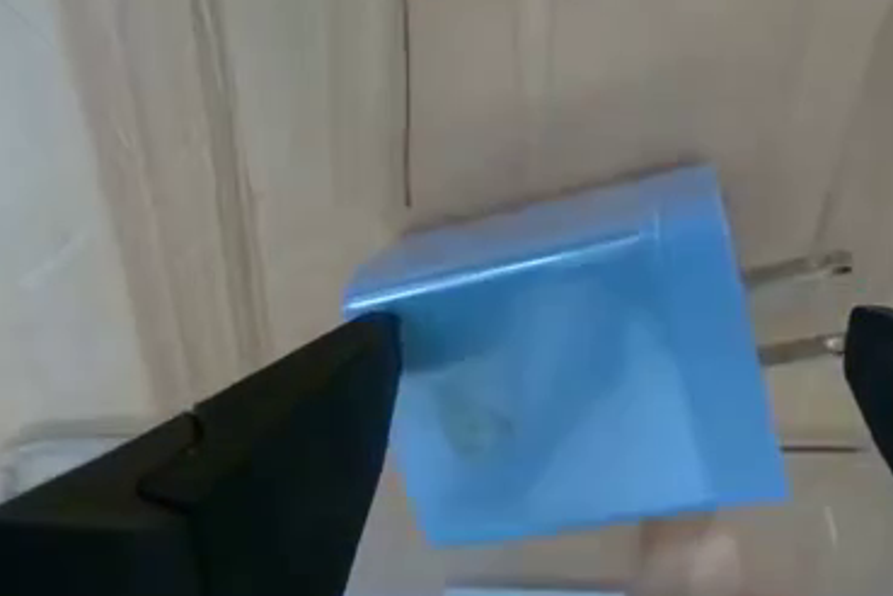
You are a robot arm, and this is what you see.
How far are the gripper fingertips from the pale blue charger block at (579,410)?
Around 1.5 centimeters, I'd say.
